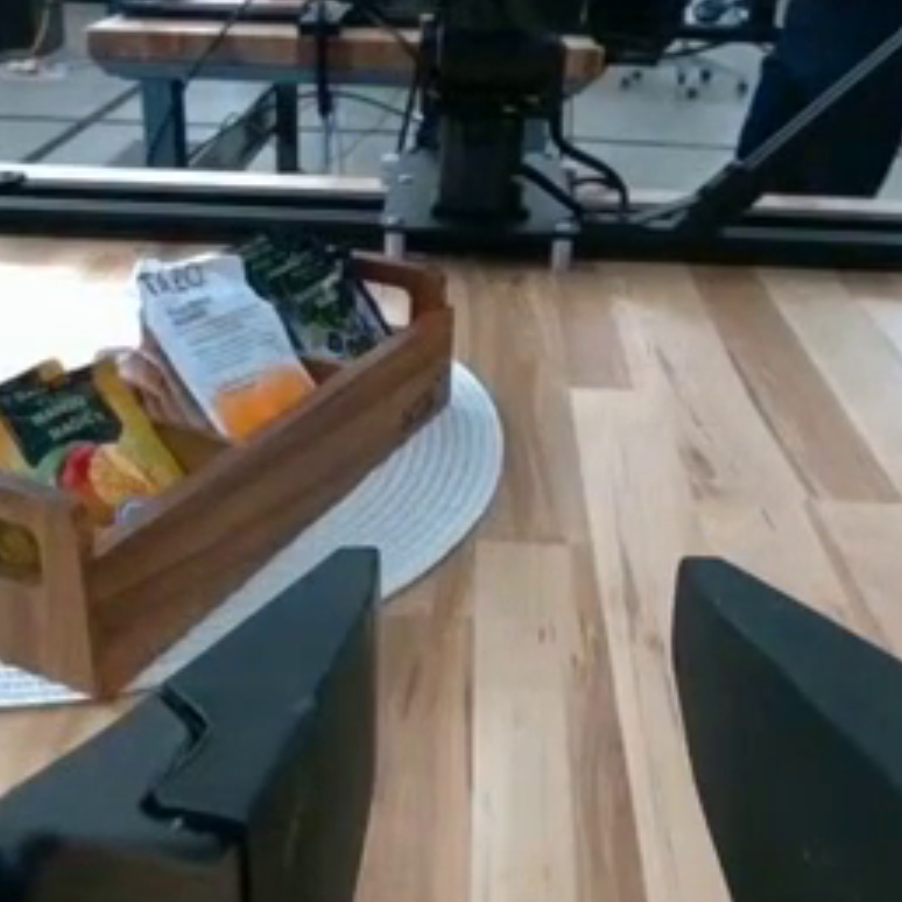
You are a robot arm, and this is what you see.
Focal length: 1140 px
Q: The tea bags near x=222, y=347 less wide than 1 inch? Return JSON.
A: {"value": false}
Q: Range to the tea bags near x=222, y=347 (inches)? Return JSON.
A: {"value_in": 16.3}
